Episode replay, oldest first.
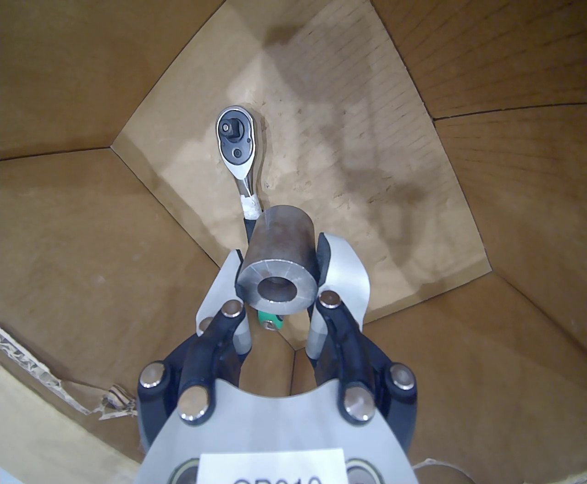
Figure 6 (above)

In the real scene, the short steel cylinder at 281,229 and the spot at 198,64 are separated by 145mm, point to point.
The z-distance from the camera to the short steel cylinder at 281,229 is 111mm.
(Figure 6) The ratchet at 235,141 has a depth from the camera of 154mm.
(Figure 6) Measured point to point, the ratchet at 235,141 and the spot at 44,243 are 128mm apart.
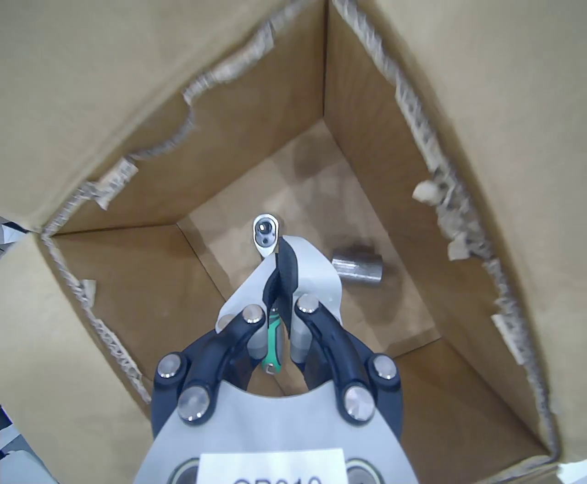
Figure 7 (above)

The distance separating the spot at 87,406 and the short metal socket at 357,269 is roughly 240mm.
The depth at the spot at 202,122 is 134mm.
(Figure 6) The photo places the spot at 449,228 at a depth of 180mm.
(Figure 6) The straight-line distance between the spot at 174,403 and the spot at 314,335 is 49mm.
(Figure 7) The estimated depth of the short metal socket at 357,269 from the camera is 224mm.
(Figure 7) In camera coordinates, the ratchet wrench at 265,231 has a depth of 244mm.
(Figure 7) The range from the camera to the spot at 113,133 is 115mm.
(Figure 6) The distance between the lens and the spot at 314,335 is 84mm.
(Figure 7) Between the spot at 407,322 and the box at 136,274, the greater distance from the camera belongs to the spot at 407,322.
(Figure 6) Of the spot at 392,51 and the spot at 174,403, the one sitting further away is the spot at 392,51.
